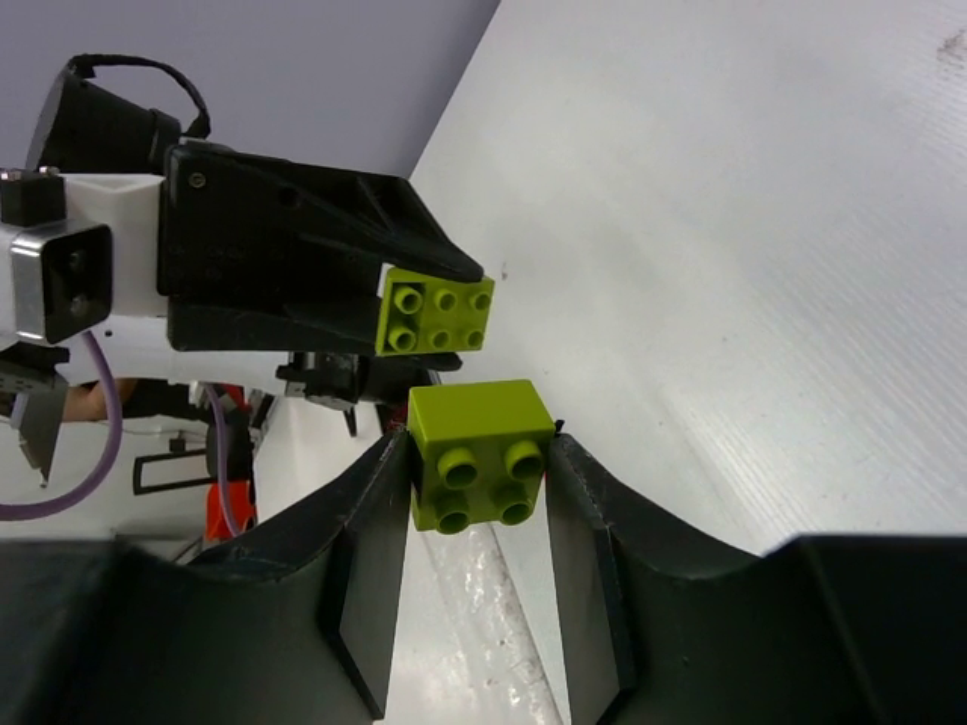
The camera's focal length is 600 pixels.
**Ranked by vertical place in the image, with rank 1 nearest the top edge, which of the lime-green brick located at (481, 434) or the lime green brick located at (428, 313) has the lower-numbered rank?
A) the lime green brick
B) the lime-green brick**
A) the lime green brick

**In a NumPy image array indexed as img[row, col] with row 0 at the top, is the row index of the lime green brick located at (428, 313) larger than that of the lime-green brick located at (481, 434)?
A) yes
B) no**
B) no

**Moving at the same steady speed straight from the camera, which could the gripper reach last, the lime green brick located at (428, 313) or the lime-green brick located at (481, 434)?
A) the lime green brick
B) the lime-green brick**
A) the lime green brick

